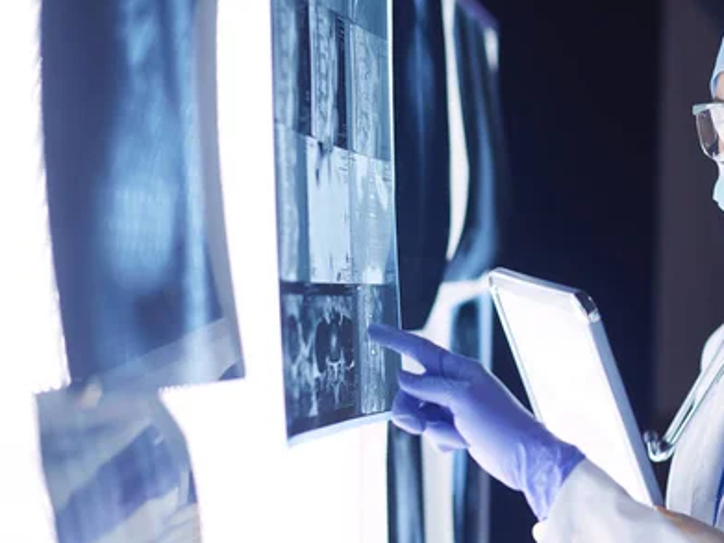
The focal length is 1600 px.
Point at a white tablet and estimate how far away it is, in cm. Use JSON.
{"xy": [573, 377], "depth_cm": 149.4}
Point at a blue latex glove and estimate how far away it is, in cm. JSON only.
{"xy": [476, 419], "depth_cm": 139.5}
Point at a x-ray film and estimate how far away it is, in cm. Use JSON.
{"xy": [478, 143], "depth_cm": 199.6}
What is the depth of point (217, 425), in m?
1.311
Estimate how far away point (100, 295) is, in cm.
117.4
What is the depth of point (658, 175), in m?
2.747
